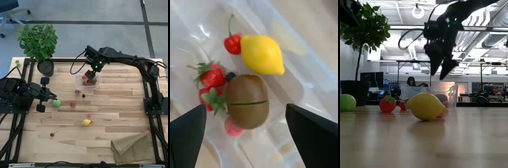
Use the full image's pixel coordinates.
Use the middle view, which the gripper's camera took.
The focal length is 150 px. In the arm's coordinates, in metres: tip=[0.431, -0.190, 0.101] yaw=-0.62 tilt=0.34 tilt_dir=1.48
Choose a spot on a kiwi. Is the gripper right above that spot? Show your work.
Kiwi: at (247, 107)
Where the gripper would land: (251, 98)
Offset right in the picture ≈ -0.004 m
Offset up in the picture ≈ -0.010 m
Picture right, in the arm's axes = (cos(yaw), sin(yaw)) = (cos(-0.62), sin(-0.62)) = (0.814, -0.581)
Picture up, in the arm's axes = (-sin(yaw), cos(yaw)) = (0.581, 0.814)
Move = offset right × picture right + offset up × picture up = -0.004 × (0.814, -0.581) + (-0.010) × (0.581, 0.814) = (-0.009, -0.006) m
Target = tip + move = (0.431, -0.190) + (-0.009, -0.006) = (0.422, -0.196) m
Length of the move = √((-0.009)² + (-0.006)²) = 0.011 m
Lined up (within 0.02 m)? 0.011 < 0.02, so yes
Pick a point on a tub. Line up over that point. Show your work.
Tub: at (305, 88)
Where the gripper would land: (251, 98)
Offset right in the picture ≈ 0.070 m
Offset up in the picture ≈ 0.006 m
Picture right, in the arm's axes = (cos(yaw), sin(yaw)) = (cos(-0.62), sin(-0.62)) = (0.814, -0.581)
Picture up, in the arm's axes = (-sin(yaw), cos(yaw)) = (0.581, 0.814)
Move = offset right × picture right + offset up × picture up = 0.070 × (0.814, -0.581) + 0.006 × (0.581, 0.814) = (0.060, -0.036) m
Target = tip + move = (0.431, -0.190) + (0.060, -0.036) = (0.491, -0.226) m
Length of the move = √(0.060² + (-0.036)²) = 0.070 m
Already lined up (within 0.02 m)? 0.070 ≥ 0.02, so no
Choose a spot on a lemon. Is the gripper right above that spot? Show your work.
Lemon: at (262, 55)
Where the gripper would land: (251, 98)
Offset right in the picture ≈ 0.011 m
Offset up in the picture ≈ 0.047 m
Picture right, in the arm's axes = (cos(yaw), sin(yaw)) = (cos(-0.62), sin(-0.62)) = (0.814, -0.581)
Picture up, in the arm's axes = (-sin(yaw), cos(yaw)) = (0.581, 0.814)
Move = offset right × picture right + offset up × picture up = 0.011 × (0.814, -0.581) + 0.047 × (0.581, 0.814) = (0.036, 0.032) m
Target = tip + move = (0.431, -0.190) + (0.036, 0.032) = (0.467, -0.158) m
Length of the move = √(0.036² + 0.032²) = 0.048 m
Lined up (within 0.02 m)? 0.048 ≥ 0.02, so no
